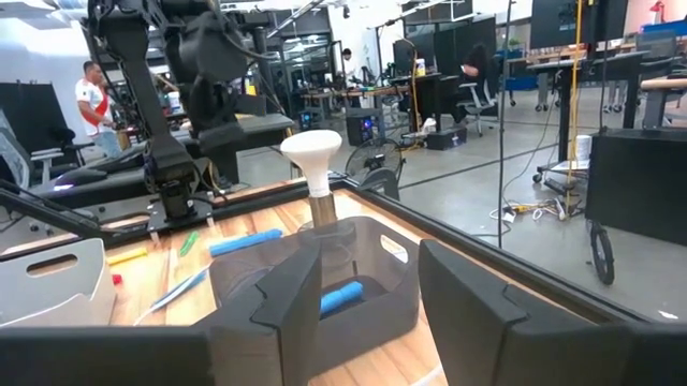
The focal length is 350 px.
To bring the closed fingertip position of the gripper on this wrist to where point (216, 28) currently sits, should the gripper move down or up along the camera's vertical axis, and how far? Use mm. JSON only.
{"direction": "up", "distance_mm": 212}

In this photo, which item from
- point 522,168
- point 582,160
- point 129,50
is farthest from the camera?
point 522,168

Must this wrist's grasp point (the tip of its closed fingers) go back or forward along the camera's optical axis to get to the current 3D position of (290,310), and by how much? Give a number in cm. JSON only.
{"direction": "back", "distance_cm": 4.6}

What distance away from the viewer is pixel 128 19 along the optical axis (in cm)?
60.3

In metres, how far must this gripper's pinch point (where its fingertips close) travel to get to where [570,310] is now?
0.338

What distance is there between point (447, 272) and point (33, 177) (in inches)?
188.44

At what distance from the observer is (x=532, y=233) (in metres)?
2.219

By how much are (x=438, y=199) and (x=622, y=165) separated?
1316 mm

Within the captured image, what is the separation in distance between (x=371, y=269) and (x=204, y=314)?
8.44 inches

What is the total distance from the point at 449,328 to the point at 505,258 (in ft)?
1.265

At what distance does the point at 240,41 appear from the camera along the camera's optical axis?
422 millimetres

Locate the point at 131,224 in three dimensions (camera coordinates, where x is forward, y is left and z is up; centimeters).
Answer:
(73.7, 44.6, -6.2)

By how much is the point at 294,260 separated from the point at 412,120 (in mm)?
5037

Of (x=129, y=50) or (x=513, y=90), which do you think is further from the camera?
(x=513, y=90)

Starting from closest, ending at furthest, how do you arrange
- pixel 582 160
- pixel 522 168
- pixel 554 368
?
pixel 554 368 → pixel 582 160 → pixel 522 168

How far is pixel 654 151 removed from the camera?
5.784ft

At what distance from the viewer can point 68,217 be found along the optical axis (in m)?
0.648

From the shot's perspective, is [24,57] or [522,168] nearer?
[522,168]

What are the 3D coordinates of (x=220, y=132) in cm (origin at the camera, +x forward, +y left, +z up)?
(43.9, 15.1, 8.0)

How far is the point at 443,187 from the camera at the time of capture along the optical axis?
3240mm

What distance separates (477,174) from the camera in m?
3.468

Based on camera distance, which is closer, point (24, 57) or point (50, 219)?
point (50, 219)

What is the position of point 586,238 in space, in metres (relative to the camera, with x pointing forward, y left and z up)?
(2.059, -1.478, -0.257)

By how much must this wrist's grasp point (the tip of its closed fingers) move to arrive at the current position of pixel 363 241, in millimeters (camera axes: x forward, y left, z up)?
(322, -18, -39)

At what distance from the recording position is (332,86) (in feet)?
17.392

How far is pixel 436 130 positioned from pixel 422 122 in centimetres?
23.8

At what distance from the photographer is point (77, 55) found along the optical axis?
427.6 centimetres
